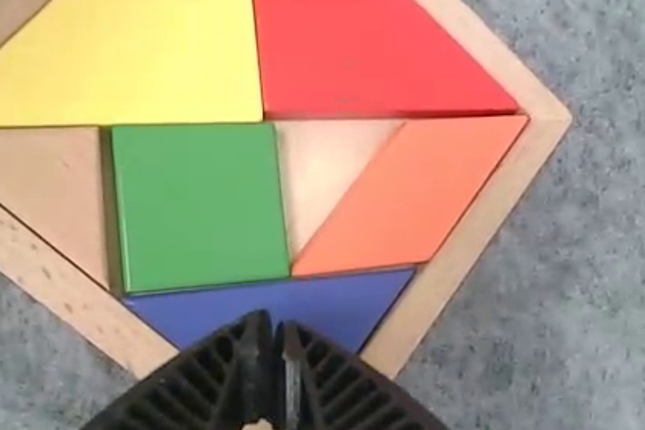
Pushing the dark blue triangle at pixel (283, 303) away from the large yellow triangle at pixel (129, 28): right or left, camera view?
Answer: Right.
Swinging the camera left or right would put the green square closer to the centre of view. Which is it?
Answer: Left.
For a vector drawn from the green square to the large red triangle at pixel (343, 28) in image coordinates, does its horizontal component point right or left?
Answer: Right.
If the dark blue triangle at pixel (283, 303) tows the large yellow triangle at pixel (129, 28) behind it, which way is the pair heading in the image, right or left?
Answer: Right.
